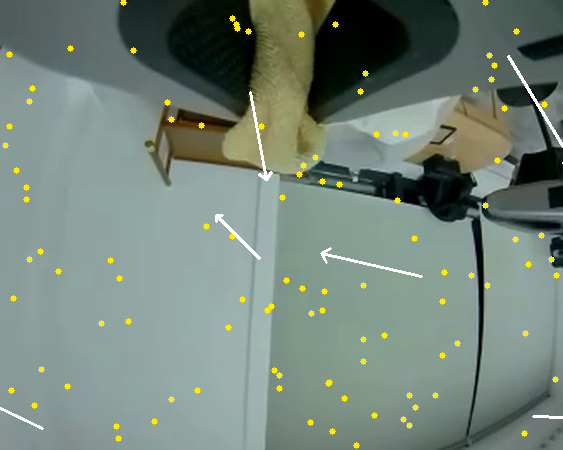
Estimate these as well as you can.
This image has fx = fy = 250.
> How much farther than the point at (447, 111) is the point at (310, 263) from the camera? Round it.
Estimated 0.5 m.
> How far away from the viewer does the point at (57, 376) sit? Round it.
Its depth is about 0.8 m.
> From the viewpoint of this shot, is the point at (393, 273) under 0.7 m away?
no
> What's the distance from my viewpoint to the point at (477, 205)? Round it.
1.9 m.
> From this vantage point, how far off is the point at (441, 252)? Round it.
Somewhere near 1.6 m.
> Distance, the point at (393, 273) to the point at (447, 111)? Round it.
I'd say 1.0 m.
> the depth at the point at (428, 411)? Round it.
The depth is 1.3 m.
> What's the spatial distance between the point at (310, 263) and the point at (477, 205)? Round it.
My estimate is 1.7 m.
